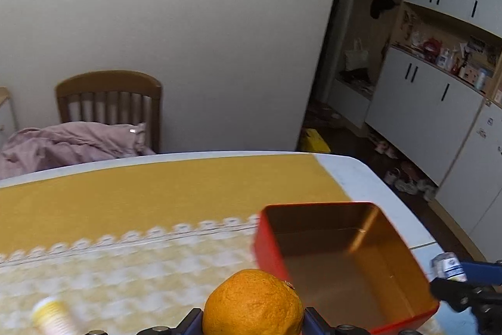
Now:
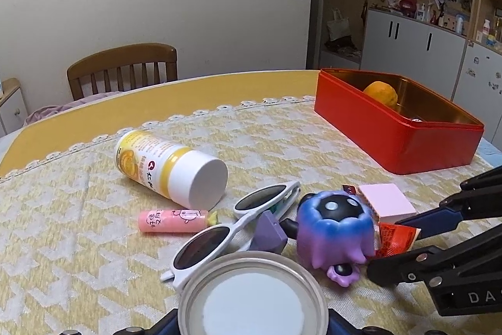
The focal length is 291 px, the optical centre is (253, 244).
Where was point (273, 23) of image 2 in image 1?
[278, 59]
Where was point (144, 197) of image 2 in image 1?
out of view
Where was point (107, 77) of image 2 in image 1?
[95, 99]
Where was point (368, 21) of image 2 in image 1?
[387, 59]
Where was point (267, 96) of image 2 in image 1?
[211, 213]
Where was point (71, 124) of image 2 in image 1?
[22, 209]
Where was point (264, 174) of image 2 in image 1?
out of view
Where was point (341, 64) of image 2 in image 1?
[352, 97]
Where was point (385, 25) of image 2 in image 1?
[403, 66]
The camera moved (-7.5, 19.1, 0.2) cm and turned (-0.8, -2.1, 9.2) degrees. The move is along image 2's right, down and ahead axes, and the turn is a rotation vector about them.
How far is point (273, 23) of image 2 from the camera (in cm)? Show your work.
Same point in image 1: (278, 59)
Lens distortion: too large to triangulate
Estimated depth ≈ 102.2 cm
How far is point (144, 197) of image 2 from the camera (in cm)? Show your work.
Same point in image 1: out of view, so can't triangulate
Estimated depth ≈ 24.3 cm
